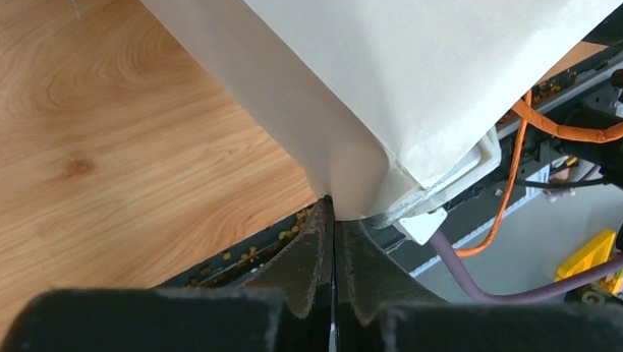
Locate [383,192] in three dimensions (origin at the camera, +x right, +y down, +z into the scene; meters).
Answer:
(0.021, 0.005, 0.127)

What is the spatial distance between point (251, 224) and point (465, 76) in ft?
0.920

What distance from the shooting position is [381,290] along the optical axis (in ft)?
0.249

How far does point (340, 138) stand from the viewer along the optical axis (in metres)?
0.131

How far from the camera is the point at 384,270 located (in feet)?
0.286

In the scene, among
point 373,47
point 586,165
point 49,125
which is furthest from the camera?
point 586,165

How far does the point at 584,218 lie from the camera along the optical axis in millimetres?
668

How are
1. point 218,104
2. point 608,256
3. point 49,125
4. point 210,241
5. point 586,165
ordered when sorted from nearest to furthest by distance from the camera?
point 49,125 → point 218,104 → point 210,241 → point 586,165 → point 608,256

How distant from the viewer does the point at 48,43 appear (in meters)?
0.258

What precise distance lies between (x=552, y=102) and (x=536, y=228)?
19.7 centimetres

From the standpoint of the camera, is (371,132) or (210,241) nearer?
(371,132)

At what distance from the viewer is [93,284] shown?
0.333m

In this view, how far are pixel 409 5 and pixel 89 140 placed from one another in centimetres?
24.3

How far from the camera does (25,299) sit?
1.033 ft

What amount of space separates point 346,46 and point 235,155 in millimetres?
235

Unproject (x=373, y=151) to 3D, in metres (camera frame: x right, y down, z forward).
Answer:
(0.018, -0.007, 0.123)

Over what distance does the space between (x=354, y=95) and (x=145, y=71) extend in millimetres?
211

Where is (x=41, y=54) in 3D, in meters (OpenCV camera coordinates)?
(-0.155, -0.070, 0.259)

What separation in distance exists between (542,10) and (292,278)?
4.15 inches

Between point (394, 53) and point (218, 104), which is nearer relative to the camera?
point (394, 53)

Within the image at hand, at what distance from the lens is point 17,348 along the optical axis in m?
0.034

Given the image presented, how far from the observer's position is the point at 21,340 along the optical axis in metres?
0.034

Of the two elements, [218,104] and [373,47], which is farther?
[218,104]
